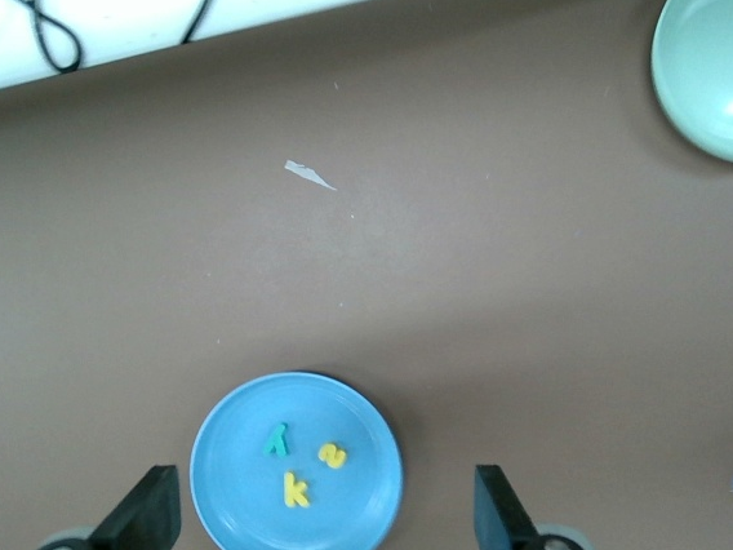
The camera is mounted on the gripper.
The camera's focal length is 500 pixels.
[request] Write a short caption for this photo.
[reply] Tabletop with dishes and toy letters
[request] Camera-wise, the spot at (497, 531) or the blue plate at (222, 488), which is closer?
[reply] I'd say the spot at (497, 531).
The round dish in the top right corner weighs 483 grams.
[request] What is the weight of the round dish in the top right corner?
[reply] It weighs 483 grams.
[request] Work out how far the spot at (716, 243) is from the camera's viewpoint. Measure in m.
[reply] 0.481 m.
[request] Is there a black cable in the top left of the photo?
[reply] Yes, a black cable is visible in the top left.
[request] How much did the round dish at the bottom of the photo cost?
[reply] The photo doesn't show what the dish cost, so I can't tell.
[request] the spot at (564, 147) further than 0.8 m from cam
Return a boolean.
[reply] false
